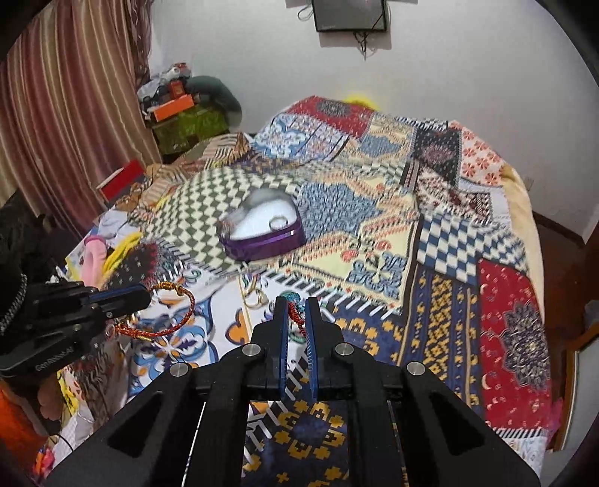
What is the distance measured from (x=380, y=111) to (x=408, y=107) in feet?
0.586

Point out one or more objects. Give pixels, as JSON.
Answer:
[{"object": "teal bead", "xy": [292, 297]}, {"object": "thin gold chain", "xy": [253, 294]}]

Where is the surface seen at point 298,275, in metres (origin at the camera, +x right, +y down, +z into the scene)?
(0.006, 0.024, 0.206)

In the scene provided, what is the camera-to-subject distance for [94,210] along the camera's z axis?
1.231 meters

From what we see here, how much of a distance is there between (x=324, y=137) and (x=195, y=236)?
42.2 centimetres

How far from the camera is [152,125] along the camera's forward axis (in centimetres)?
132.0

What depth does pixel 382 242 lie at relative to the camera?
0.226 metres

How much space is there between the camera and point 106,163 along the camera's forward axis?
1259mm

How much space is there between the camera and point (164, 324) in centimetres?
17.8

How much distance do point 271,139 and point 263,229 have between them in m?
0.364

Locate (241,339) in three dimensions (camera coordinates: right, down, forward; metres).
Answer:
(-0.039, 0.071, 0.168)

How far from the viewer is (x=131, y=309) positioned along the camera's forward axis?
0.140 metres

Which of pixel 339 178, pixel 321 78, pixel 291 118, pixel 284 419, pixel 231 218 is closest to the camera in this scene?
pixel 284 419

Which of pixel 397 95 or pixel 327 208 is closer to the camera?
pixel 327 208

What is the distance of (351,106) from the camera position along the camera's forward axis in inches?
25.34

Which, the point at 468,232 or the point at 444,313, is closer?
the point at 444,313

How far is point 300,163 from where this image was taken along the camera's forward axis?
18.45 inches

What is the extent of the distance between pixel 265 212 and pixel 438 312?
0.742 feet
